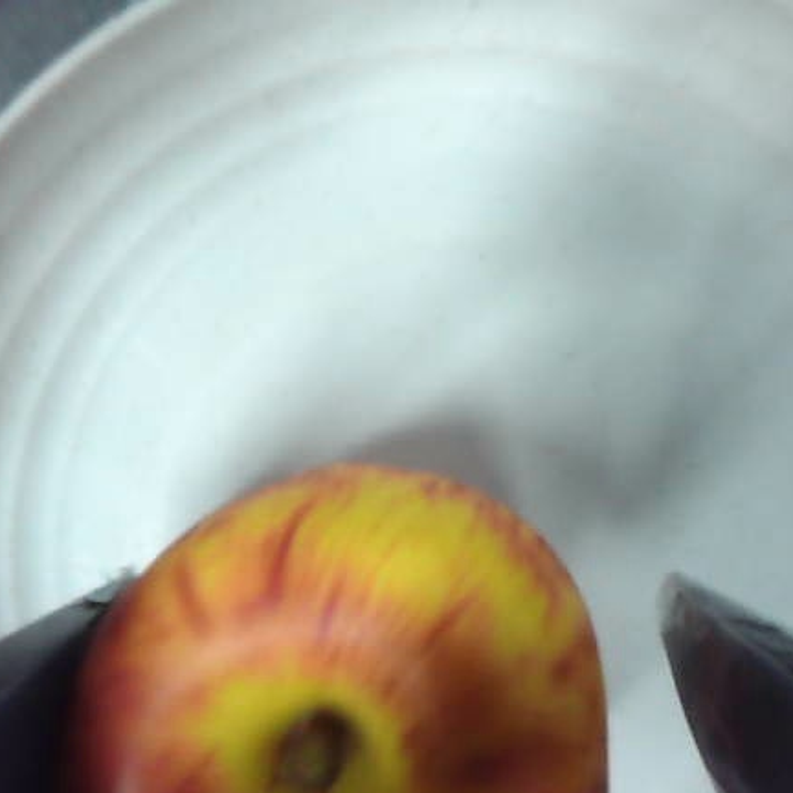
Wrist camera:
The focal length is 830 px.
To aim the TCP right at the plate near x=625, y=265, is that up or down in the image? Reply in plain English.
=> Looks like up.
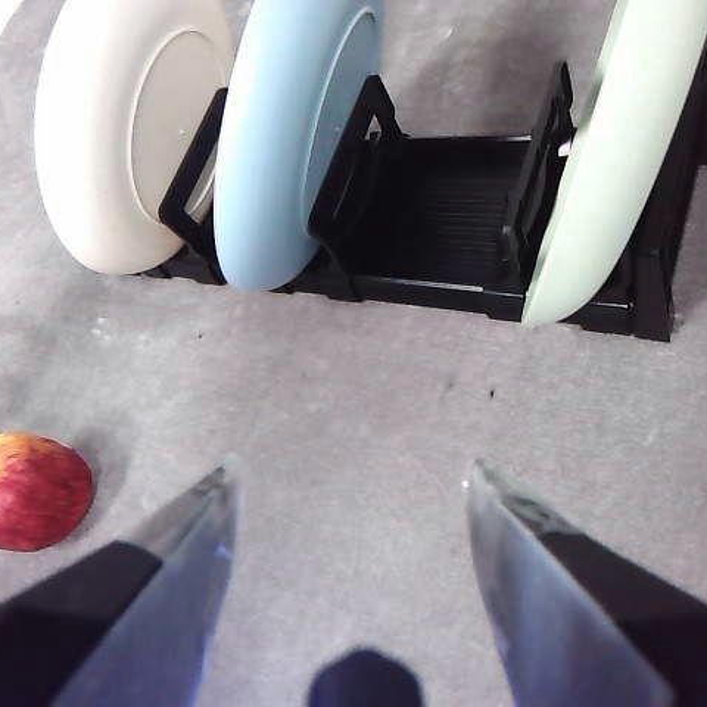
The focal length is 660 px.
To aim the TCP right at the plate near x=131, y=74, is that up or down in the image? Reply in plain English.
=> Looks like up.
